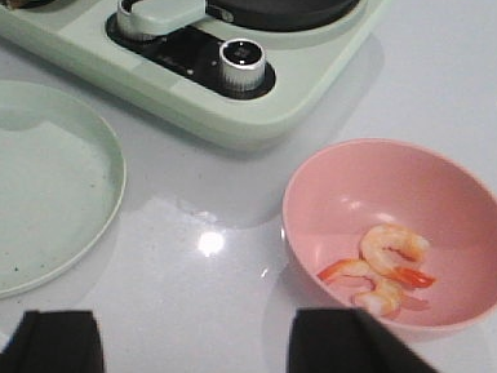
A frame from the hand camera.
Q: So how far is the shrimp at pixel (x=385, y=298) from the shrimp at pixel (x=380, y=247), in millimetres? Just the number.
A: 39
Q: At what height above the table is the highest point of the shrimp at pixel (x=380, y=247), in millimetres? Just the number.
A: 26
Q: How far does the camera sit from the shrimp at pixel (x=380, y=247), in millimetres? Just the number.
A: 412
